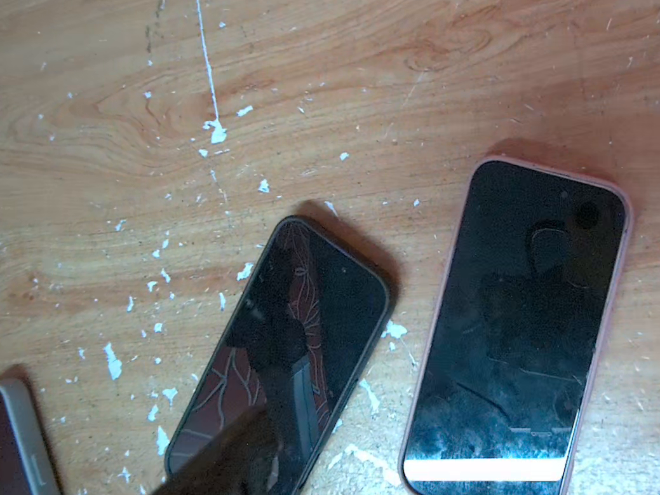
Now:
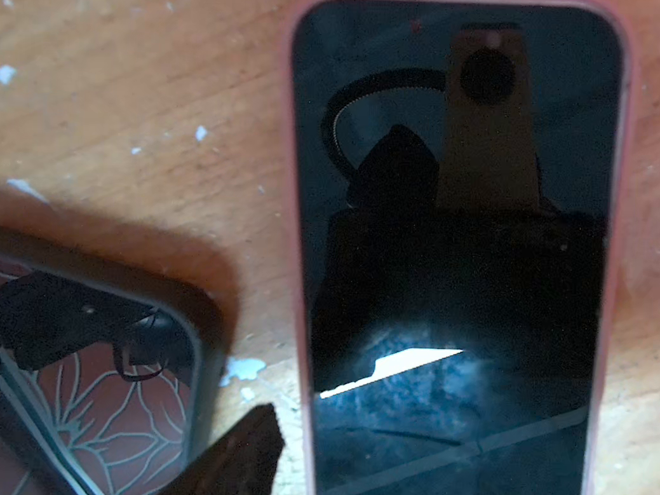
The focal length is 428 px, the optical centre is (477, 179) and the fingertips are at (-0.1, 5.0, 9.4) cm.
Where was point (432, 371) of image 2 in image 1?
[496, 357]
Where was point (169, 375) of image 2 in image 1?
[369, 316]
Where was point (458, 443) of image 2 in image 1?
[500, 407]
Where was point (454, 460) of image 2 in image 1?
[495, 418]
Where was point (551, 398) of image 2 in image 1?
[560, 392]
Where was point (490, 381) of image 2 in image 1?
[527, 372]
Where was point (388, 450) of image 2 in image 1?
[460, 398]
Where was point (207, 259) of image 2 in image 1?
[397, 264]
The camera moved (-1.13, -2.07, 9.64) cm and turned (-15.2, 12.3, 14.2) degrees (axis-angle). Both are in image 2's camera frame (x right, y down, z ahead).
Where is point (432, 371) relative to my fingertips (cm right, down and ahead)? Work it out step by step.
Same point in image 1: (496, 357)
Lens distortion: small
Without the rotation = (496, 357) rotated by (15.2, -12.3, -14.2) degrees = (433, 237)
Disparity in y = 237 - 371 = -134 px
Pixels from centre = 237 - 179 = 58 px
Depth = (focal length * move down - pixels from centre * move ahead) / disparity = (428 * (-2.07) - 58 * 9.64) / (-134) = (-885.96 - 559.12) / (-134) = -1445.08 / (-134) = 10.8 cm
Right of the camera: about -1.1 cm
Down from the camera: about 4.5 cm
From the fingertips = (right, down, depth) - fingertips = (-1.1, 4.5, 10.8) - (-0.1, 5.0, 9.4) = (-1.0, -0.5, 1.4) cm
Would closing now pinch that exact spot? maybe
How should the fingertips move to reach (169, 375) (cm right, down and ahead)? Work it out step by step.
Same point in image 1: (369, 316)
Lens distortion: small
Without the rotation = (369, 316) rotated by (15.2, -12.3, -14.2) degrees = (299, 238)
Disparity in y = 238 - 375 = -137 px
Pixels from centre = 238 - 179 = 59 px
Depth = (focal length * move down - pixels from centre * move ahead) / disparity = (428 * (-2.07) - 59 * 9.64) / (-137) = (-885.96 - 568.76) / (-137) = -1454.72 / (-137) = 10.6 cm
Right of the camera: about -7.6 cm
Down from the camera: about 4.6 cm
From the fingertips = (right, down, depth) - fingertips = (-7.6, 4.6, 10.6) - (-0.1, 5.0, 9.4) = (-7.5, -0.4, 1.2) cm
Would closing now pinch that exact spot? no
